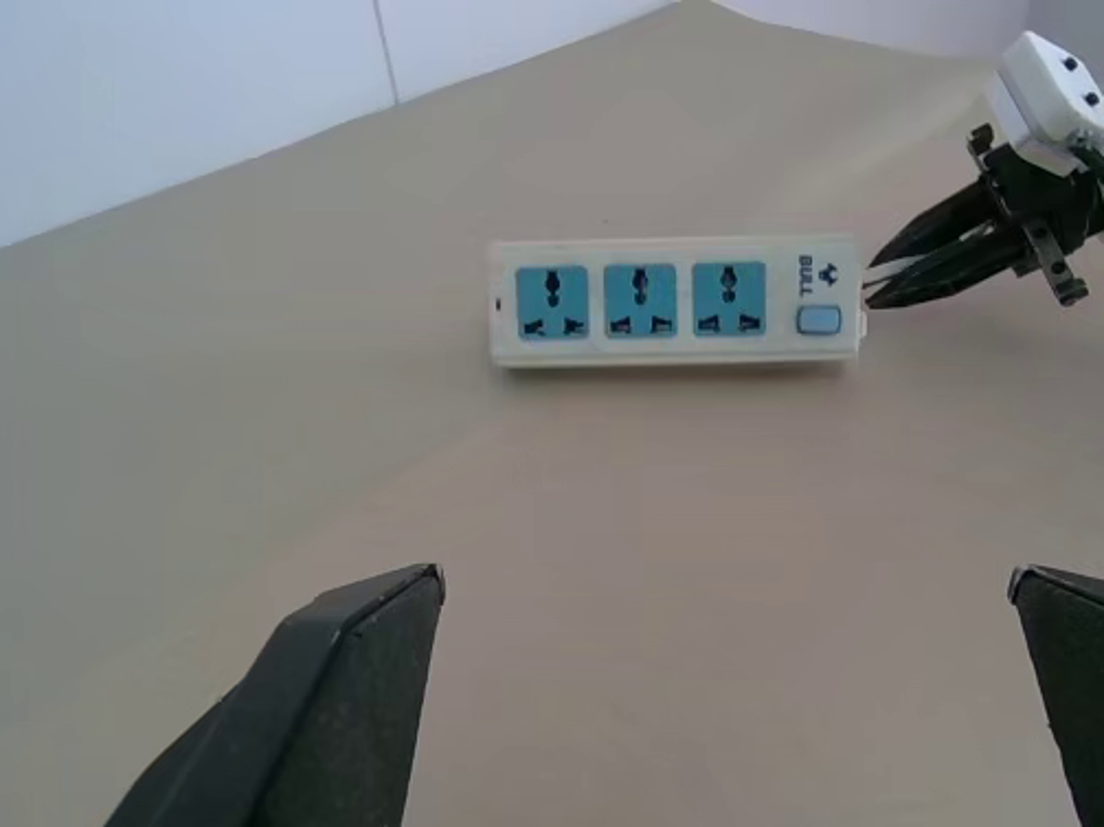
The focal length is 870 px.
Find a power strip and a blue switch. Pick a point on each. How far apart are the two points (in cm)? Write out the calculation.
Power strip: pixel (646, 301), depth ~ 38.4 cm
Blue switch: pixel (815, 319), depth ~ 38.8 cm
Offset across the image ~ 7.6 cm
Depth offset = 38.8 - 38.4 = 0.4 cm
Distance = sqrt(offset across the image**2 + depth offset**2) = sqrt(7.6**2 + 0.4**2) = 7.6 cm
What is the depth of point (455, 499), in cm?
34.8
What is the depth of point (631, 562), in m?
0.318
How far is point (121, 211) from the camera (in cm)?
57.7
